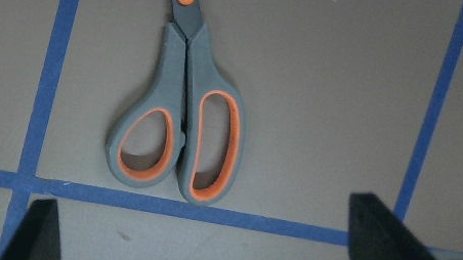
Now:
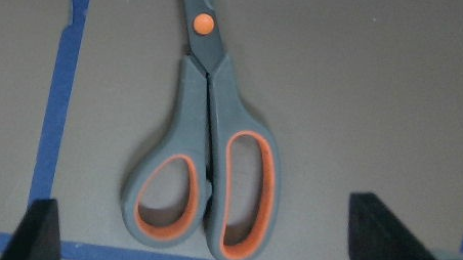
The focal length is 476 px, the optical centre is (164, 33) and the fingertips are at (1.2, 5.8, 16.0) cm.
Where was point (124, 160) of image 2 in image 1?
[110, 111]
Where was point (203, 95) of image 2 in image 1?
[182, 58]
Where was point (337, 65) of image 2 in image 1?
[299, 37]
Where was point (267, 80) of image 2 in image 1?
[238, 48]
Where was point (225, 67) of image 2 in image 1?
[203, 34]
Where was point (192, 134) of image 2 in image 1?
[170, 91]
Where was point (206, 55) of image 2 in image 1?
[186, 23]
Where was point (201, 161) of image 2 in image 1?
[177, 114]
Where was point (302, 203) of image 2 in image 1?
[263, 155]
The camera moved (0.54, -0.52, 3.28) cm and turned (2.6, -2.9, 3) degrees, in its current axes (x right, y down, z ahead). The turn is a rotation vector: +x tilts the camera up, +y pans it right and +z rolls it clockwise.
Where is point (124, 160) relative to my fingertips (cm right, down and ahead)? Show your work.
Same point in image 1: (110, 111)
Lens distortion: small
Corrected for the turn = (110, 111) rotated by (-2.6, 2.9, -3) degrees = (139, 135)
Disparity in y = 135 - 160 = -25 px
Pixels from centre = 135 - 33 = 102 px
Depth = (focal length * move down - pixels from centre * move ahead) / disparity = (476 * (-0.52) - 102 * 3.28) / (-25) = (-247.52 - 334.56) / (-25) = -582.08 / (-25) = 23.3 cm
Right of the camera = (x - centre x) * depth / focal length = (124 - 164) * 23.3 / 476 = -2.0 cm
Down from the camera = (y - centre y) * depth / focal length = (160 - 33) * 23.3 / 476 = 6.2 cm
From the fingertips = (right, down, depth) - fingertips = (-2.0, 6.2, 23.3) - (1.2, 5.8, 16.0) = (-3.2, 0.4, 7.3) cm
Would closing now pinch that exact spot? no
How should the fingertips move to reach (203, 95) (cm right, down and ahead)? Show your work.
Same point in image 1: (182, 58)
Lens distortion: small
Corrected for the turn = (182, 58) rotated by (-2.6, 2.9, -3) degrees = (208, 78)
Disparity in y = 78 - 95 = -17 px
Pixels from centre = 78 - 33 = 45 px
Depth = (focal length * move down - pixels from centre * move ahead) / disparity = (476 * (-0.52) - 45 * 3.28) / (-17) = (-247.52 - 147.6) / (-17) = -395.12 / (-17) = 23.2 cm
Right of the camera = (x - centre x) * depth / focal length = (203 - 164) * 23.2 / 476 = 1.9 cm
Down from the camera = (y - centre y) * depth / focal length = (95 - 33) * 23.2 / 476 = 3.0 cm
From the fingertips = (right, down, depth) - fingertips = (1.9, 3.0, 23.2) - (1.2, 5.8, 16.0) = (0.7, -2.8, 7.2) cm
Would closing now pinch that exact spot? no
